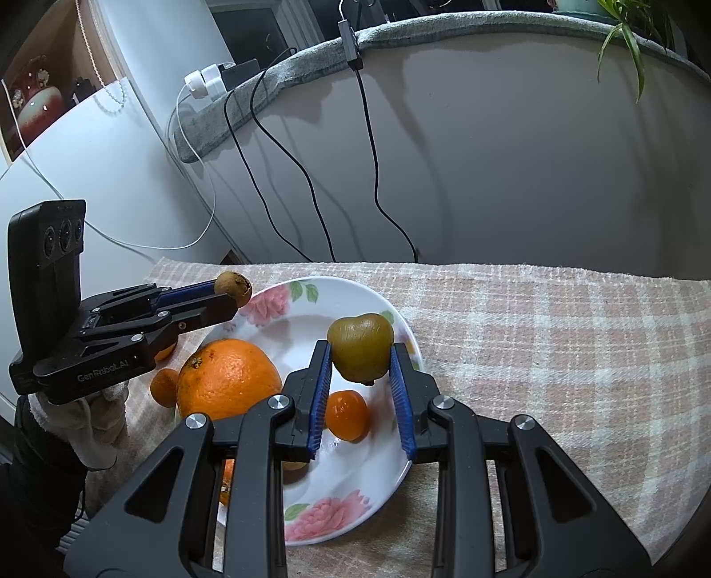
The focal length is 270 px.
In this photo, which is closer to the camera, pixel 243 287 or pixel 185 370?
pixel 185 370

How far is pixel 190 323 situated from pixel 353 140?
30.4cm

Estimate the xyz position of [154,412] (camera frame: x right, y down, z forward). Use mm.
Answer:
(-210, 137, 201)

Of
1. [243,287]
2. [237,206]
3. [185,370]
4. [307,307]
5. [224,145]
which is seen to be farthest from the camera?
[237,206]

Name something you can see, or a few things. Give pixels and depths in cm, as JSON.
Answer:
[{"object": "olive-green kiwi", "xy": [361, 352], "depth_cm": 11.3}, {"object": "floral plate", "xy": [338, 294], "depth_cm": 18.6}]

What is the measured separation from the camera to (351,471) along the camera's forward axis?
4.57 inches

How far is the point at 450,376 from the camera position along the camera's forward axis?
5.92 inches

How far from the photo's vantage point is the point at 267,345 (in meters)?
0.197

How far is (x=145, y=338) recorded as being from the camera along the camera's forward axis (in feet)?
0.345

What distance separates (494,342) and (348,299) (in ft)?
0.325

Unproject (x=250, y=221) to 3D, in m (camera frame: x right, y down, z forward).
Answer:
(-0.228, -0.126, 0.543)

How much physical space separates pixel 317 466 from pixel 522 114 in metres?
0.371

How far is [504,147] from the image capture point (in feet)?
0.870

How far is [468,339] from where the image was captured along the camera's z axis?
0.162 m

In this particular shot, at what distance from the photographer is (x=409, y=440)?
2.73 inches

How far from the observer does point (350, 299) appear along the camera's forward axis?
0.586 ft

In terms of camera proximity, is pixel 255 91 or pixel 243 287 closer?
pixel 243 287

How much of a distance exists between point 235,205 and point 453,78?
46.8 cm
